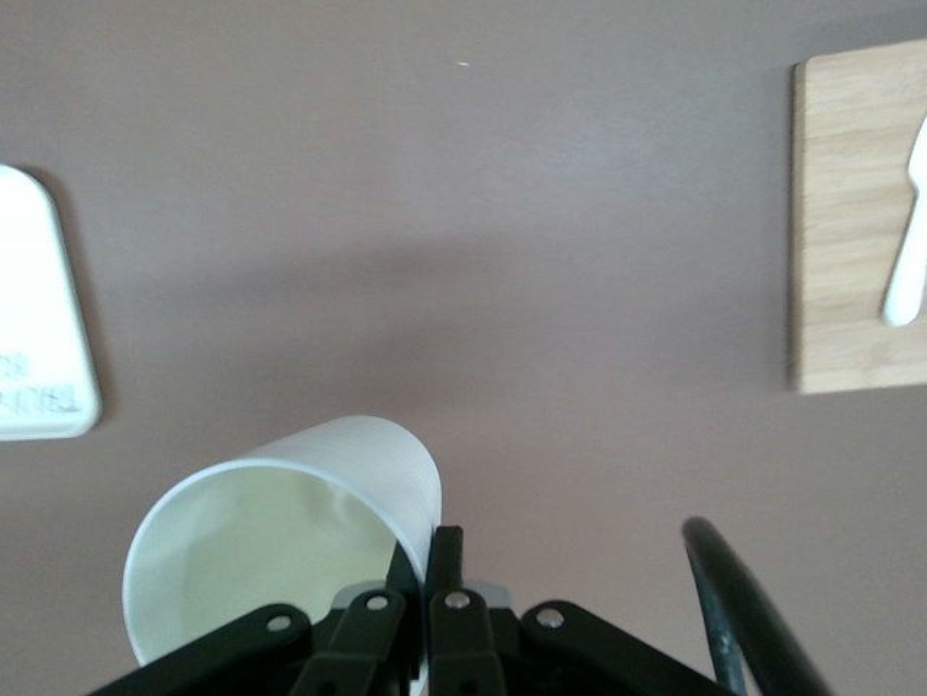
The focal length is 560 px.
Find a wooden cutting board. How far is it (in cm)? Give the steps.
Pixel: (861, 100)
Endpoints: (858, 51), (858, 387)
Size in the image = 387 - 51 = 336 px
True size ≈ 23.7 cm
Distance from the camera = focal length * true size / size in the image = 560 * 23.7 / 336 = 39.5 cm
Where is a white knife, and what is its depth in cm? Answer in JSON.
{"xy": [905, 283], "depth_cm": 40.0}
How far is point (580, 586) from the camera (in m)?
0.490
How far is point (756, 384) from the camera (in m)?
0.440
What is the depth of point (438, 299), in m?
0.437
